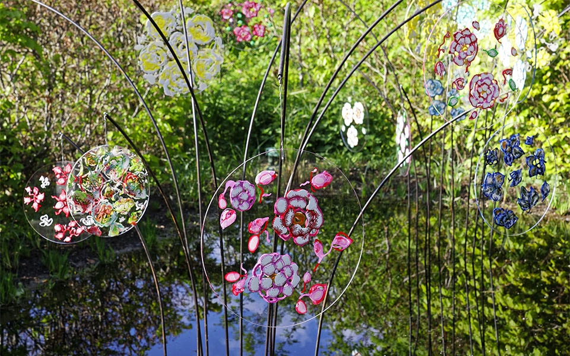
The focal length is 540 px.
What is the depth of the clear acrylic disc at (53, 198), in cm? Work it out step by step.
Edges: (44, 165), (65, 244)
Actual span ≈ 30.2 cm
Apparent span = sqrt((65 - 44)^2 + (244 - 165)^2) = 82 px
Depth = focal length * actual span / apparent span = 540 * 30.2 / 82 = 198.9 cm
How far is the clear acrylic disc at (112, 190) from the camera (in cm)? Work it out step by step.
Edges: (106, 144), (106, 237)
Actual span ≈ 30.0 cm
Apparent span = 237 - 144 = 93 px
Depth = focal length * actual span / apparent span = 540 * 30.0 / 93 = 174.2 cm
